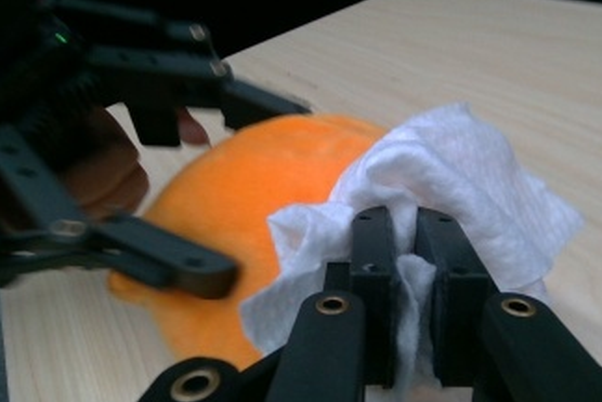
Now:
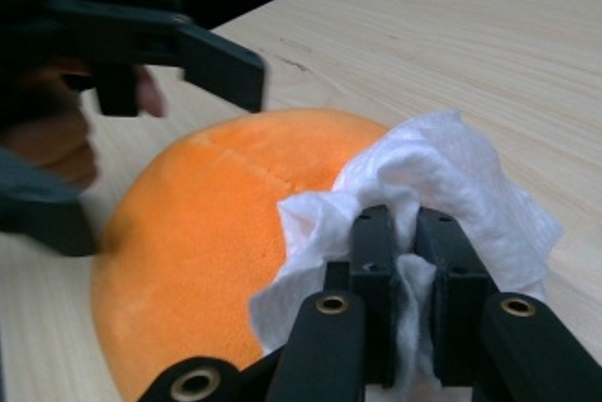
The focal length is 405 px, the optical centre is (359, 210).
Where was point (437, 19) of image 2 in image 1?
[437, 64]
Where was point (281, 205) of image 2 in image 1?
moved
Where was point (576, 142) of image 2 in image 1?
[566, 191]
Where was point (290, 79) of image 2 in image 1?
hidden
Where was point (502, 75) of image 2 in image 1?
[498, 122]
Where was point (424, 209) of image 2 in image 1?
moved
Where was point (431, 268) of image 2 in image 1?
on the gripper
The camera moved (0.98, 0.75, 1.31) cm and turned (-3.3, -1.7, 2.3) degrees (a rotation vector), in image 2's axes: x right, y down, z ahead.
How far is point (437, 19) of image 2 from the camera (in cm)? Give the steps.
In image 1: (437, 64)
Lens distortion: small
Without the rotation = (437, 64) rotated by (3.3, 1.7, -2.3) degrees = (445, 33)
Shift in y = 33 - 19 = 14 px
Pixels from centre = 33 - 210 = -177 px
Depth = (focal length · move down - pixels from centre · move ahead) / shift = (405 · 0.75 - (-177) · 1.31) / 14 = (303.75 - (-231.87)) / 14 = 535.62 / 14 = 38.3 cm
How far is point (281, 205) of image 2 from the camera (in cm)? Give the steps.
In image 1: it moved, so can't triangulate
Depth ≈ 10.6 cm
